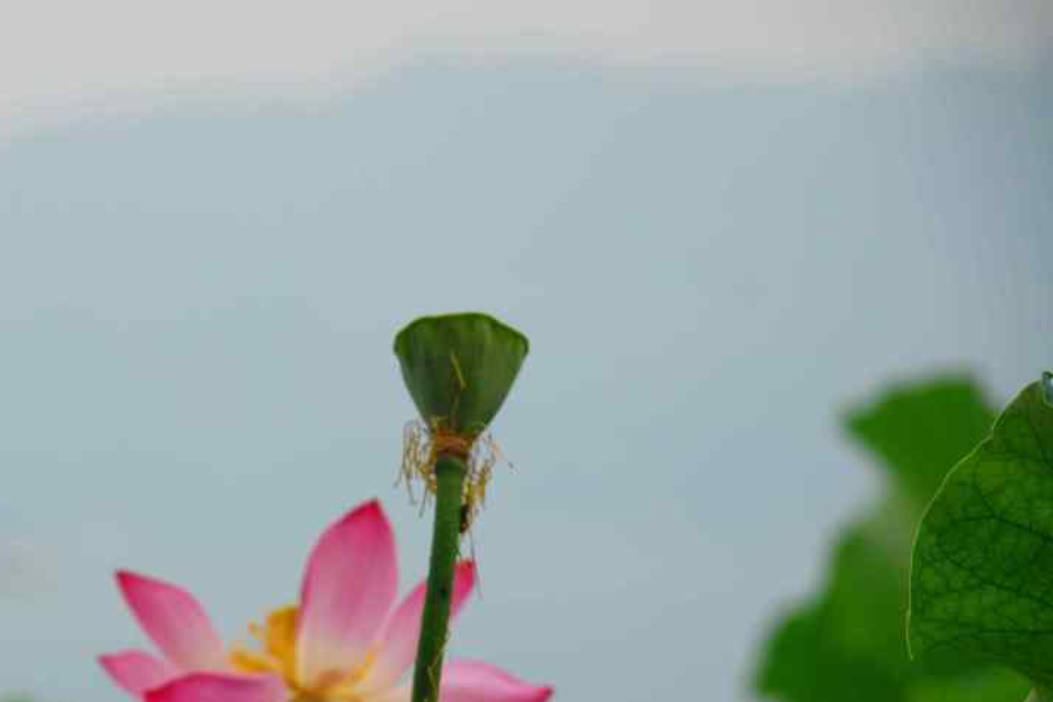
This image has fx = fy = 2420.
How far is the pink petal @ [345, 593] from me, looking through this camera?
Maybe 123.7 cm.
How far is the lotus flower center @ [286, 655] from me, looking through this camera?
Maybe 124.8 cm.
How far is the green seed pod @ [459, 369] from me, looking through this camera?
Maybe 107.1 cm.
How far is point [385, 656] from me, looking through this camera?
Maybe 125.0 cm.
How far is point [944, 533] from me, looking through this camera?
Maybe 119.7 cm.
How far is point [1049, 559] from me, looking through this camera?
Maybe 120.4 cm.
